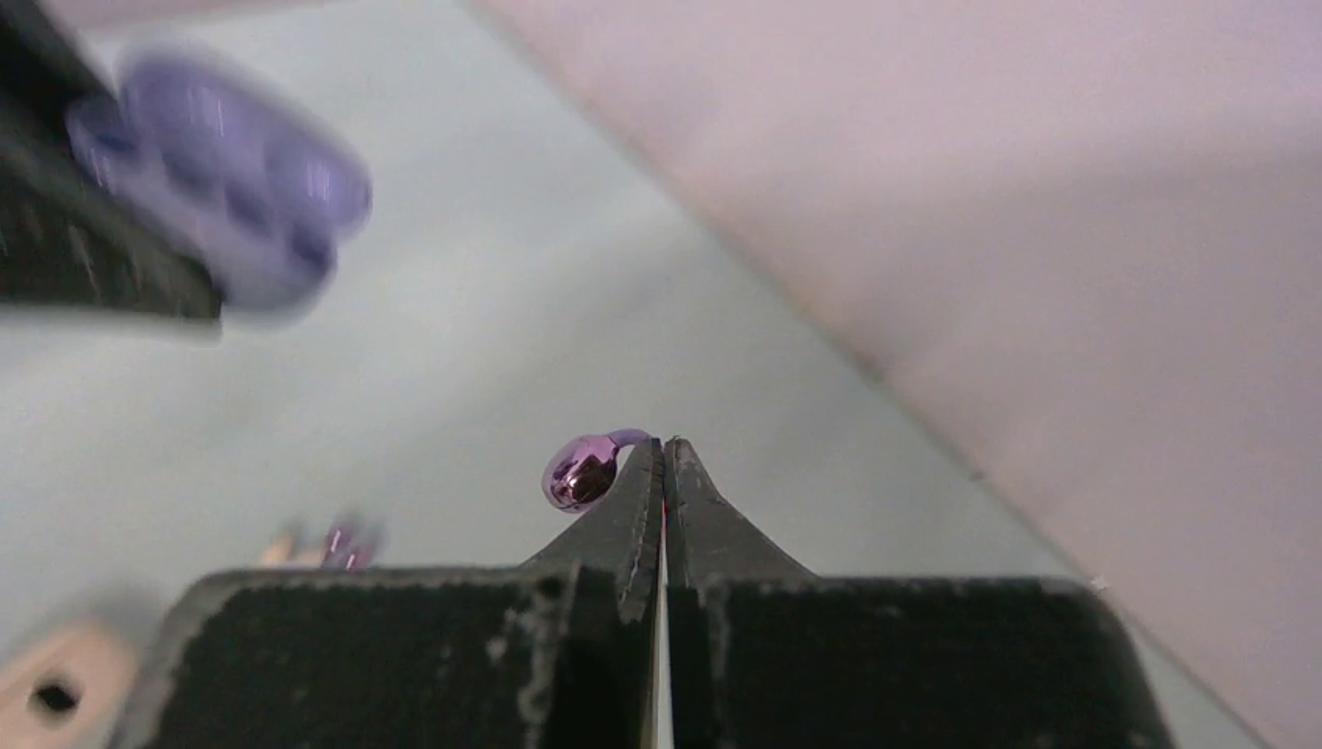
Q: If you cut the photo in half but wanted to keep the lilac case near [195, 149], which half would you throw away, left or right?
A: Right
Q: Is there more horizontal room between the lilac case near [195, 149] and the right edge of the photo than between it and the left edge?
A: Yes
